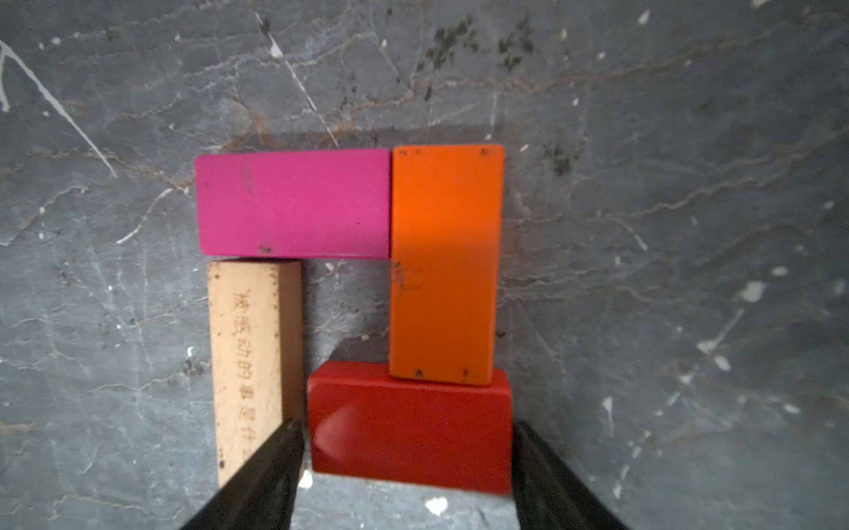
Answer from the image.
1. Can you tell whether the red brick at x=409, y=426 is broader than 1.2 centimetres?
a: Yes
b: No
a
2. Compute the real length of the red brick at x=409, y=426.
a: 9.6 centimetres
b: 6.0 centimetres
b
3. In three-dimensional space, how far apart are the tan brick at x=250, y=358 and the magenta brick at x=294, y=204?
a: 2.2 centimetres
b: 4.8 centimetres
b
